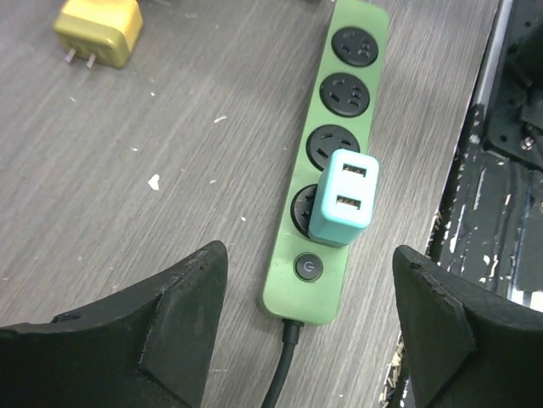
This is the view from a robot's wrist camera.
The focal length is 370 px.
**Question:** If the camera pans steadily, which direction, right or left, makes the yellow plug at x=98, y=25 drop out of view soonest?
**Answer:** right

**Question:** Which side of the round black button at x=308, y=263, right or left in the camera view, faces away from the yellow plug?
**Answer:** right

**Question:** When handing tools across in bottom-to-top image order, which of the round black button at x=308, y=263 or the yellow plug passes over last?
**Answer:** the yellow plug

